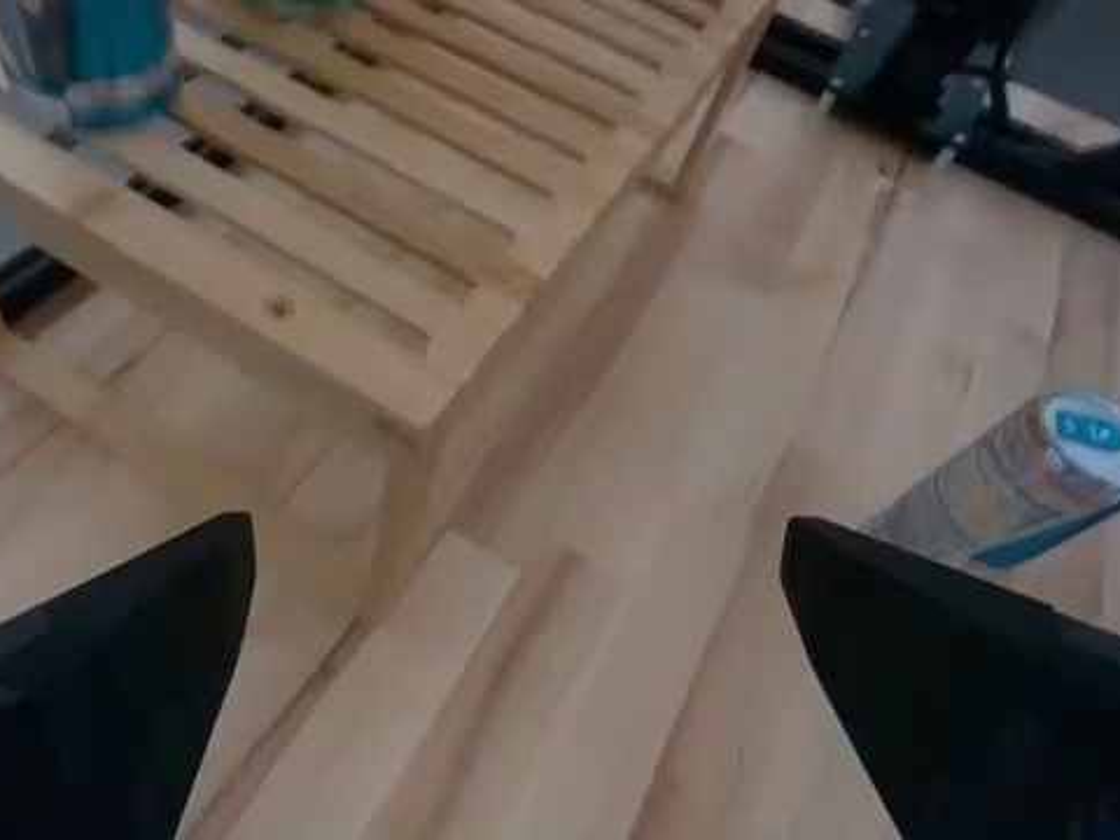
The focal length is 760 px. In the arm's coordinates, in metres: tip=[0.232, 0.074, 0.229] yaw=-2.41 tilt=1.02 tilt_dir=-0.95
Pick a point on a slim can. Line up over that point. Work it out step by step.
Slim can: pixel (1067, 463)
Where the gripper would land: below the picture
Gap right in the picture ≈ 0.236 m
Gap up in the picture ≈ 0.110 m
Picture right, in the arm's axes = (cos(yaw), sin(yaw)) = (cos(-2.41), sin(-2.41)) = (-0.744, -0.668)
Picture up, in the arm's axes = (-sin(yaw), cos(yaw)) = (0.668, -0.744)
Move = gap right × picture right + gap up × picture up = 0.236 × (-0.744, -0.668) + 0.110 × (0.668, -0.744) = (-0.102, -0.239) m
New position = tip + move = (0.232, 0.074) + (-0.102, -0.239) = (0.130, -0.165) m
Length of the move = √((-0.102)² + (-0.239)²) = 0.260 m
Lined up already (within 0.02 m)? 0.260 ≥ 0.02, so no
